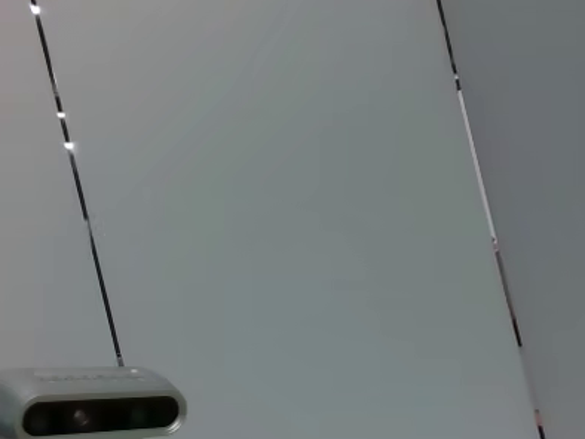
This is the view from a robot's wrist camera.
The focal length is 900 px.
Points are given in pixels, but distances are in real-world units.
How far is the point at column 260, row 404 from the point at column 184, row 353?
approx. 8.9cm
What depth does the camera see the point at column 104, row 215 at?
approx. 86.5cm
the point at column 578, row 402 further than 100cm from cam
nope
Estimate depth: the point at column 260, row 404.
approx. 87.5cm
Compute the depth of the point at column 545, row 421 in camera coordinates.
approx. 92.1cm
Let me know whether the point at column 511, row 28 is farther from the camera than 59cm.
yep
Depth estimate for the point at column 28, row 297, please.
approx. 84.2cm
